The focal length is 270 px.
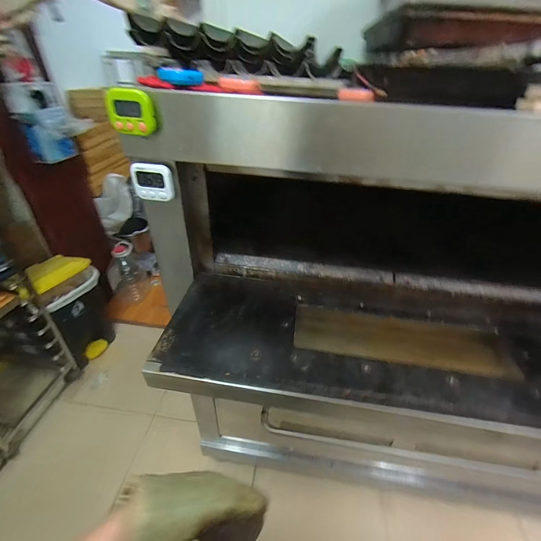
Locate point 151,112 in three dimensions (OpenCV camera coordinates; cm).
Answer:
(-18.4, -24.5, 42.5)

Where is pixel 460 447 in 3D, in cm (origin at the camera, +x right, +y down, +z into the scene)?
(67.8, 63.1, 97.6)

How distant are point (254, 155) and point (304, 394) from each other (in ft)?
2.70

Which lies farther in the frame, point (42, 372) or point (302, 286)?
point (42, 372)

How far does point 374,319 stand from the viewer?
0.56 m

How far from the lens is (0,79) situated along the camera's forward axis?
4.260 ft

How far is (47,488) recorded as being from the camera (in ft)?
4.80

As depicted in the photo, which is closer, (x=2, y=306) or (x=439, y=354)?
(x=439, y=354)

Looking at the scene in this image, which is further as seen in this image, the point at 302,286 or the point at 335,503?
the point at 335,503

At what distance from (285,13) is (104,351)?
6.457 feet

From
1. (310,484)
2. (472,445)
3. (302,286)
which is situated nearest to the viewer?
(302,286)

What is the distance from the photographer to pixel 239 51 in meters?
0.56

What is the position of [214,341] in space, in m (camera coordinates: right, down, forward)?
(-0.101, 0.128, 0.496)

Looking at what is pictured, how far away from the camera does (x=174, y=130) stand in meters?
0.86

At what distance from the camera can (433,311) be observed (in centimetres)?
58.0

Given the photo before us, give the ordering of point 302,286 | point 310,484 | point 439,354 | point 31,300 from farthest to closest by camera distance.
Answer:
1. point 31,300
2. point 310,484
3. point 302,286
4. point 439,354

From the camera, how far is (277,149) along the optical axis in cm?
96.6

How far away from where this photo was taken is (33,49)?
4.849ft

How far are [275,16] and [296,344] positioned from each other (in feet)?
3.84

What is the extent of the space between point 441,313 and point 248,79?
60.3 cm

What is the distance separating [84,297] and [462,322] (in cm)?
173.8

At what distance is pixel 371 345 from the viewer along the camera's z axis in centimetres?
51.3

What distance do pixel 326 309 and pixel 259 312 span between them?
144 millimetres
